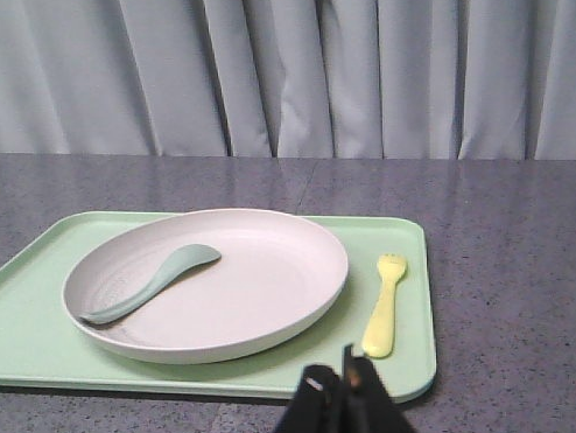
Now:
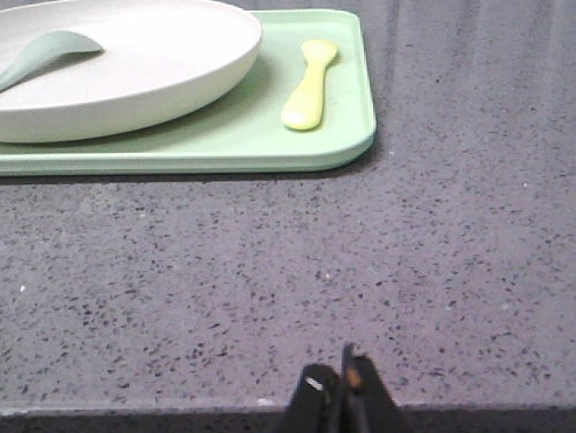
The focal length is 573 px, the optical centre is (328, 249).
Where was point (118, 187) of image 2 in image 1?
[238, 408]
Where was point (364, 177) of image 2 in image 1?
[426, 413]
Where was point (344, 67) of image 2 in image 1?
[410, 282]
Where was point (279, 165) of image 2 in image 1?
hidden
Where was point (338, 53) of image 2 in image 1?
[406, 268]
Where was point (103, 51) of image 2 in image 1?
[220, 258]
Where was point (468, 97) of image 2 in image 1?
[513, 325]
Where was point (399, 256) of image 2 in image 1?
out of view
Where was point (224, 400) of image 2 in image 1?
out of view
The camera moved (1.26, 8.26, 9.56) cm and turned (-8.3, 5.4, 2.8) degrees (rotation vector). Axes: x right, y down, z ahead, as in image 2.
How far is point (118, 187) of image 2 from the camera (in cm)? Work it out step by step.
In image 1: (238, 408)
Lens distortion: small
Corrected for the turn = (238, 408) rotated by (8.3, -5.4, -2.8) degrees = (191, 329)
Disparity in y = 329 − 187 = 142 px
Pixels from centre = 329 − 249 = 80 px
Depth = (focal length × move down − pixels from centre × move ahead) / disparity = (573 × 8.26 − 80 × 9.56) / 142 = (4732.98 − 764.8) / 142 = 3968.18 / 142 = 27.9 cm
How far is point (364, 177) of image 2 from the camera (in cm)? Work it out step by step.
In image 1: (426, 413)
Lens distortion: small
Corrected for the turn = (426, 413) rotated by (8.3, -5.4, -2.8) degrees = (375, 321)
Disparity in y = 321 − 177 = 144 px
Pixels from centre = 321 − 249 = 72 px
Depth = (focal length × move down − pixels from centre × move ahead) / disparity = (573 × 8.26 − 72 × 9.56) / 144 = (4732.98 − 688.32) / 144 = 4044.66 / 144 = 28.1 cm
